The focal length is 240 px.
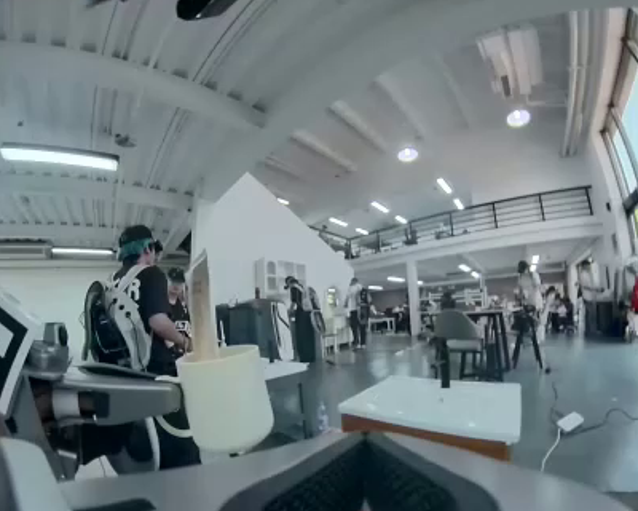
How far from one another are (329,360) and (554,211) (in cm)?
628.1

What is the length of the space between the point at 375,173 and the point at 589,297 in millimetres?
7187

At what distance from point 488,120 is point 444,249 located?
12.645ft

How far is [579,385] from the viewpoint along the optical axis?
115.1 centimetres

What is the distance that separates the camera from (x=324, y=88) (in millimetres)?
1678

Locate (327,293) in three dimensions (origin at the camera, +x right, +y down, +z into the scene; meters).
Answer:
(0.177, 0.800, 5.222)

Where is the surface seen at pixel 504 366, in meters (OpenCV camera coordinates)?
(2.104, 1.203, 2.035)

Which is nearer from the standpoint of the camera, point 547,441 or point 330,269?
point 547,441

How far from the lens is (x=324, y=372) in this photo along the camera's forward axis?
9.925 feet

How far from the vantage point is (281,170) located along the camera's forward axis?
8.15 metres

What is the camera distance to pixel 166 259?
5061 mm

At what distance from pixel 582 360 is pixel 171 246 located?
6.87 m

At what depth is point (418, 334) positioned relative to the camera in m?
6.06

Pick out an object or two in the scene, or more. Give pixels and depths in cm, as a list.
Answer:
- cup (228, 398): 19.9 cm

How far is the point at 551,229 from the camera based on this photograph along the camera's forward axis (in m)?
4.30

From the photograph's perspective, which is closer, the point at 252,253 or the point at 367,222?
the point at 252,253

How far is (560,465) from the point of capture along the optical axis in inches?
18.98

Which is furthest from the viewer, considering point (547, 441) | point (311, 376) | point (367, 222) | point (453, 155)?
point (367, 222)
